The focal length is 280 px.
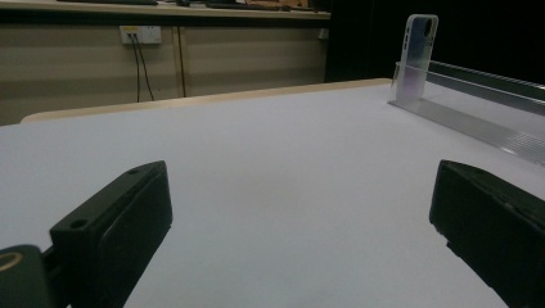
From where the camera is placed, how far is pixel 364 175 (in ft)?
0.985

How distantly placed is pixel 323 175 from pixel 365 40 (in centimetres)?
136.8

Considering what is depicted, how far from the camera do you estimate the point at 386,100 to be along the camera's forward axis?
52.9cm

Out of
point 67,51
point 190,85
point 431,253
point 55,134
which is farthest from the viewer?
point 190,85

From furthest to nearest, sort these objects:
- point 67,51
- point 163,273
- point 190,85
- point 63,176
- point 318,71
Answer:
point 318,71 > point 190,85 > point 67,51 > point 63,176 > point 163,273

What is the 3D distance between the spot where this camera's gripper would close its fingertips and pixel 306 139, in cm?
25.6

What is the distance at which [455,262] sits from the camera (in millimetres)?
207

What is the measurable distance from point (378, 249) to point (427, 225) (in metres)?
0.059

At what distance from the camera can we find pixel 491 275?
7.2 centimetres

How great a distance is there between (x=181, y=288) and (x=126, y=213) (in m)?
0.131

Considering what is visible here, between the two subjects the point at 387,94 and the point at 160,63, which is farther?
the point at 160,63

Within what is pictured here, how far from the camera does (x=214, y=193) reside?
259mm

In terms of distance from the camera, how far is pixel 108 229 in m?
0.062

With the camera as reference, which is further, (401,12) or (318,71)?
(318,71)

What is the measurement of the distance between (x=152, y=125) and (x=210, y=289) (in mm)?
262

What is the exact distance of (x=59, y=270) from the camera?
0.186 feet

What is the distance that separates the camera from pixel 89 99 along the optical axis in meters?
1.298

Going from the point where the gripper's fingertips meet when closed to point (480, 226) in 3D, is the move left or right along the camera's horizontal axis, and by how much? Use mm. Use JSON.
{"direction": "right", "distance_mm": 46}

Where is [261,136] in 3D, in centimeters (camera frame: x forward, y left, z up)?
(36.5, 1.5, 2.3)

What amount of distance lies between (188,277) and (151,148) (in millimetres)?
184

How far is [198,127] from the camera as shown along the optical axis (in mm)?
374

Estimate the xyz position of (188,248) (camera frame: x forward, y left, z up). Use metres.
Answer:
(0.203, 0.062, -0.069)

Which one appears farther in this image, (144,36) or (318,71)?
(318,71)

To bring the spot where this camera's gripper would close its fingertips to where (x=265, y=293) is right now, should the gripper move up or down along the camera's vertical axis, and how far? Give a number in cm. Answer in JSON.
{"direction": "down", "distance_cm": 8.1}

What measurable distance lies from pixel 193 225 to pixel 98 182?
110mm

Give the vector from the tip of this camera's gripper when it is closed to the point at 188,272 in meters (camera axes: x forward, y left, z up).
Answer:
(0.072, 0.066, -0.072)

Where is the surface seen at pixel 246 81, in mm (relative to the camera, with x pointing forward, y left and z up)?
(1725, 167, 451)
